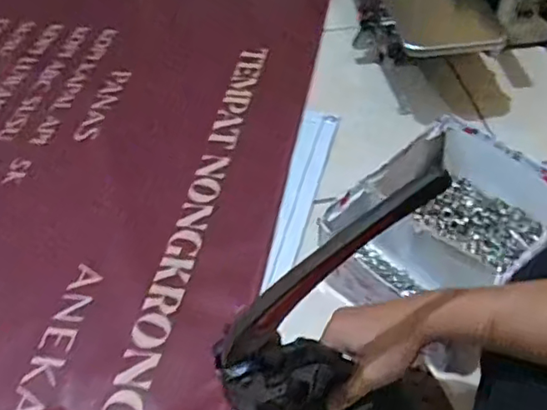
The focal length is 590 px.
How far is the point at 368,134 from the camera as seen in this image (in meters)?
0.94

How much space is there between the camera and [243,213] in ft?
2.85

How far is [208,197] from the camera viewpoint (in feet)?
2.79

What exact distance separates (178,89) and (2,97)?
0.28m

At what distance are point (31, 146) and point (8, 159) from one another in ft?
0.12

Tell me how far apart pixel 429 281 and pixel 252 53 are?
1.808 feet

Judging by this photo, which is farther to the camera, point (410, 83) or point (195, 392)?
point (410, 83)

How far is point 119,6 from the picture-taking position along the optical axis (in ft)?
4.13

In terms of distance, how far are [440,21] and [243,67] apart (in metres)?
0.35

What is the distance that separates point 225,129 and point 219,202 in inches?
5.49

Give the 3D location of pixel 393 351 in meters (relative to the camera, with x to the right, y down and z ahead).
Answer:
(0.100, 0.123, 0.488)

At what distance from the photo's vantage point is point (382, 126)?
37.46 inches

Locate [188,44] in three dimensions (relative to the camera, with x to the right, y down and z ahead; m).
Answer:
(-0.153, -0.292, 1.088)

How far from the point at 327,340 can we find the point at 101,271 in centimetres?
36.9

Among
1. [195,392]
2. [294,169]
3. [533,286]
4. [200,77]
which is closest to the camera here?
[533,286]

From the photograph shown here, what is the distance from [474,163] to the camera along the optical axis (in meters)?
0.77

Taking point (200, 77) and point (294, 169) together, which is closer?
point (294, 169)

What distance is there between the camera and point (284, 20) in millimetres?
1109

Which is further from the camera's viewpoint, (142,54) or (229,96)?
(142,54)

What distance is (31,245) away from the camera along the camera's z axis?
81.5cm

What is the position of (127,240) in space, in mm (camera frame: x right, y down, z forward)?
(-190, 47, 803)

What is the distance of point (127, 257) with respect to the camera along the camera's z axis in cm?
78.5

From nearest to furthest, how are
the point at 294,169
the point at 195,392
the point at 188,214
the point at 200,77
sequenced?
1. the point at 195,392
2. the point at 188,214
3. the point at 294,169
4. the point at 200,77
